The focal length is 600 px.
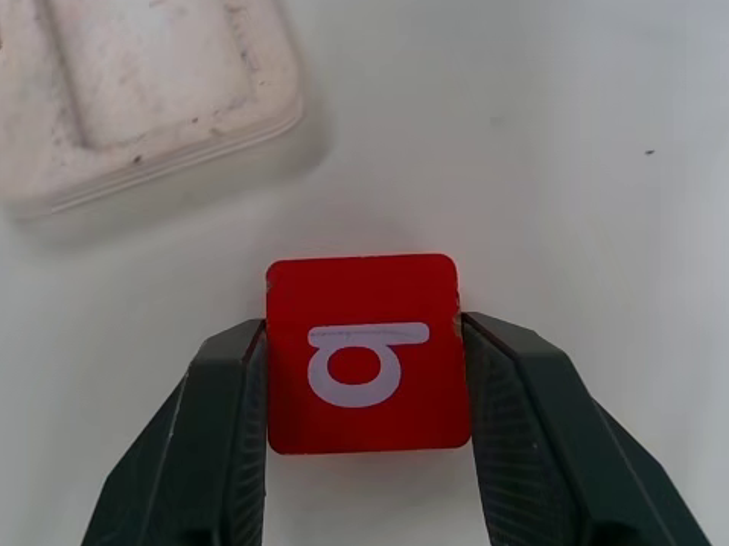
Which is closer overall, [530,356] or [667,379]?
[530,356]

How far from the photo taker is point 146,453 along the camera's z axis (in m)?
0.066

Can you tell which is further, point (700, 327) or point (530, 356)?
point (700, 327)

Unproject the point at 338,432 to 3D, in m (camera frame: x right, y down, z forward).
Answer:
(-0.004, 0.025, 0.093)

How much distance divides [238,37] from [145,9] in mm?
19

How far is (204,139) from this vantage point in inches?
4.14

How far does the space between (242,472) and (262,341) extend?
27 mm

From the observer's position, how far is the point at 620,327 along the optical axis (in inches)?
4.39

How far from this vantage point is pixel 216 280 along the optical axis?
10.9 centimetres

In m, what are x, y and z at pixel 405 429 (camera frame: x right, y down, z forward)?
(0.006, 0.024, 0.093)

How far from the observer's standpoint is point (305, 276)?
9.9 cm

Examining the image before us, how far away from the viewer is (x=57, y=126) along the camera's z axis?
102 millimetres

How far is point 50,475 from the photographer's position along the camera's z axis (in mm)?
101

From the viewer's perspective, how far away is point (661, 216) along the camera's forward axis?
11.6cm

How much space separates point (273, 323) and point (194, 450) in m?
0.034

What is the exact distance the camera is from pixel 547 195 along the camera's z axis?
116mm

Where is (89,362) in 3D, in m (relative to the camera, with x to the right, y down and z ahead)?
(-0.049, 0.016, 0.105)

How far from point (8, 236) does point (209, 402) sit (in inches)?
2.47

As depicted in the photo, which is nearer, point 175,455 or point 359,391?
point 175,455

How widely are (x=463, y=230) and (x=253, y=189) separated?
4.0 centimetres
